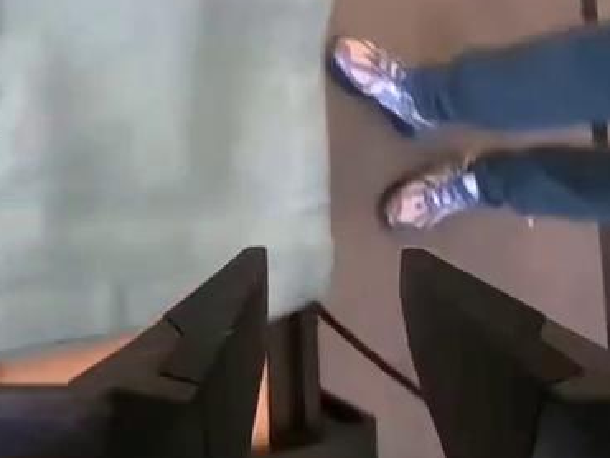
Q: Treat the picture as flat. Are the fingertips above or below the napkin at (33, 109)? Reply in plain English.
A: In the picture, the fingertips are below the napkin at (33, 109).
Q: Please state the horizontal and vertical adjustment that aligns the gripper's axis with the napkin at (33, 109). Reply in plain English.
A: Aligning the claw with the napkin at (33, 109) in gripper coordinates takes 80 millimetres left and 23 millimetres up.
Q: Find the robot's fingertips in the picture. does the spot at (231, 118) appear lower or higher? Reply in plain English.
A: In the picture, the spot at (231, 118) appears higher than the robot's fingertips.
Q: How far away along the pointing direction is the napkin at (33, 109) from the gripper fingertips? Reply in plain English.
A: The approach depth from the fingertips to the napkin at (33, 109) is about 50 millimetres.
